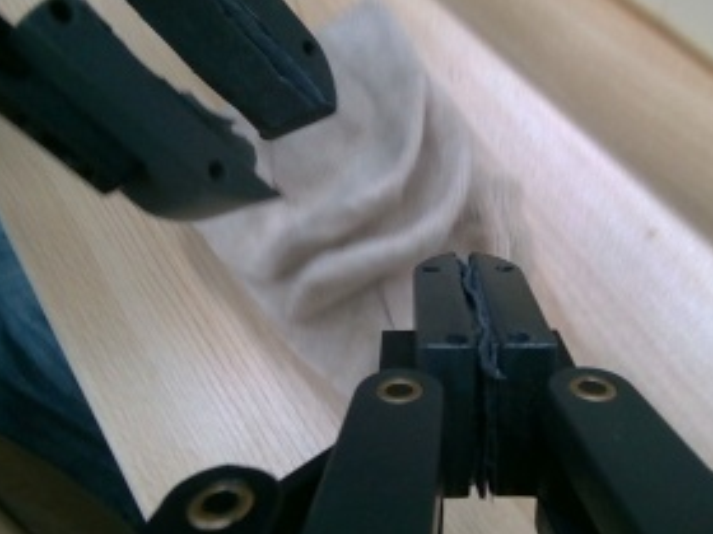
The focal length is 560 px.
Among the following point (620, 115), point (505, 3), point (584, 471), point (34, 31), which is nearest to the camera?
point (584, 471)

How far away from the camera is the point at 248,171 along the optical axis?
0.093 meters

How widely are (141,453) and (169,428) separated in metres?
0.010

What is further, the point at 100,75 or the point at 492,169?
the point at 492,169

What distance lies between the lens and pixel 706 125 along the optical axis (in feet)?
0.522

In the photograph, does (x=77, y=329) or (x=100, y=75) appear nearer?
(x=100, y=75)

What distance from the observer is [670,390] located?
0.450 ft

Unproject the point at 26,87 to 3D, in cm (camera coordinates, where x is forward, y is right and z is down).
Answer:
(8.1, -4.5, -2.5)

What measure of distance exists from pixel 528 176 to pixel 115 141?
120 millimetres

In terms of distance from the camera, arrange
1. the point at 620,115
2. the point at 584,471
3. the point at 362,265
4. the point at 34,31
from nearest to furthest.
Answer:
the point at 584,471, the point at 34,31, the point at 362,265, the point at 620,115

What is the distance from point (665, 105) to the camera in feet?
0.539

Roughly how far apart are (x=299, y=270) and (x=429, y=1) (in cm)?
11.4

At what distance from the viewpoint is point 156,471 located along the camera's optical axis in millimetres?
162

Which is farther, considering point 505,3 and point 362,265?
point 505,3

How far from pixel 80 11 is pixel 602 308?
135 millimetres

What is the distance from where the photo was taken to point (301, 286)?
157 millimetres

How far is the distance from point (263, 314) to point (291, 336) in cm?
1.2

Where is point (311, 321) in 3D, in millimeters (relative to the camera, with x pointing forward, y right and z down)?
(164, -12, 16)

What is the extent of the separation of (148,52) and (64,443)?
6.49 inches

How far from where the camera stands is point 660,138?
0.529 feet

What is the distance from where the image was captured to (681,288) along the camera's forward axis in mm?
145

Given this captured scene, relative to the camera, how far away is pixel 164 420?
0.167 meters

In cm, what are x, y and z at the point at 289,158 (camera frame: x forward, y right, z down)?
(17.3, -2.0, -3.3)
